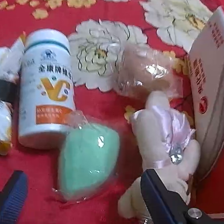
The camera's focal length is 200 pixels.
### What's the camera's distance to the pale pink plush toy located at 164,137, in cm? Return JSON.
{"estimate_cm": 13.5}

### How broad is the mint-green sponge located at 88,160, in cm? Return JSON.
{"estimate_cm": 4.0}

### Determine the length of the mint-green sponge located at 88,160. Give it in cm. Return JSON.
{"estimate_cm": 5.7}

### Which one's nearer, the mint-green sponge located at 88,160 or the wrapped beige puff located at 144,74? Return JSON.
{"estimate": "mint-green sponge"}

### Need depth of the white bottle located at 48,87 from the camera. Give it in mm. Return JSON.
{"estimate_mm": 157}

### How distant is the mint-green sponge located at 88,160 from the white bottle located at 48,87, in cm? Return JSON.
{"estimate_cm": 6.6}

